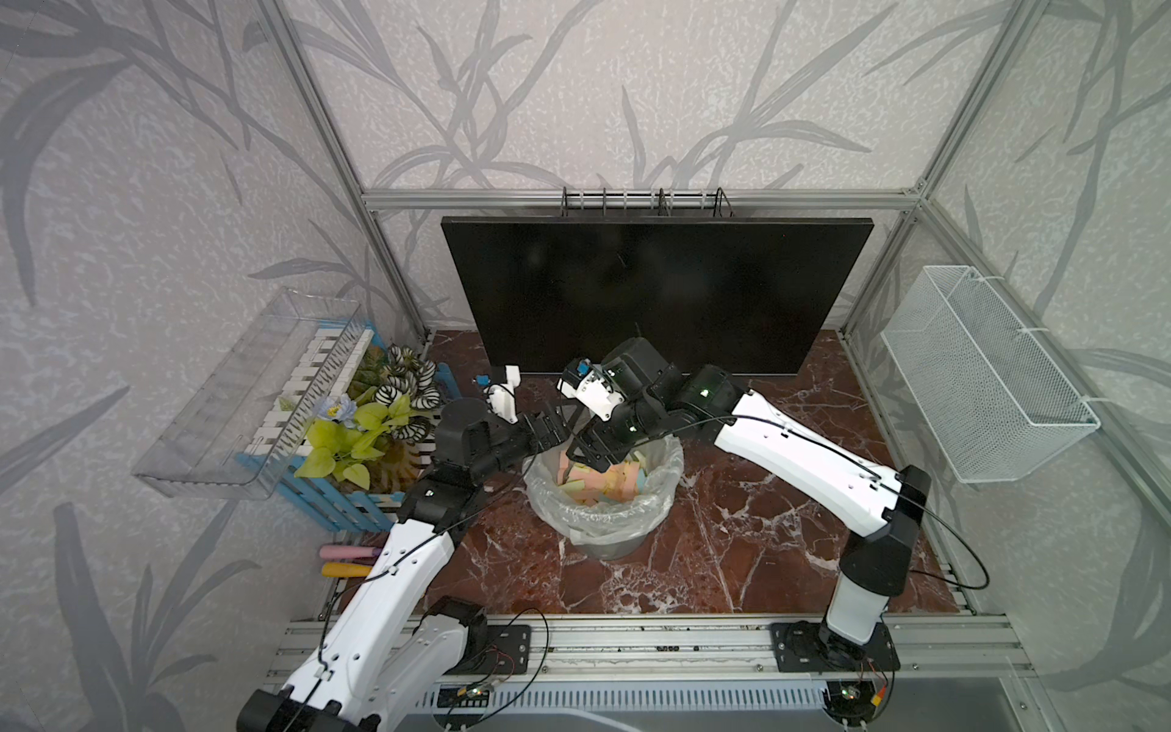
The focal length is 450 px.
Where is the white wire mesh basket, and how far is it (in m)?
(993, 394), 0.653 m
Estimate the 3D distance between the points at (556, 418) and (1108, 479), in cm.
77.7
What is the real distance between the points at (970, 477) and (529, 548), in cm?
77.2
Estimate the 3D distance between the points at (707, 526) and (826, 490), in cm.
47.0
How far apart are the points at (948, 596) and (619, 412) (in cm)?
71.8
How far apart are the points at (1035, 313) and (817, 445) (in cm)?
57.8
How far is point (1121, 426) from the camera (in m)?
0.595
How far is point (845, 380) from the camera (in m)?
1.145
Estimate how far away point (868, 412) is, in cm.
107.1
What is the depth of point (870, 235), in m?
0.644
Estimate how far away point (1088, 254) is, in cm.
65.1
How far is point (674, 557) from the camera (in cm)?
85.4
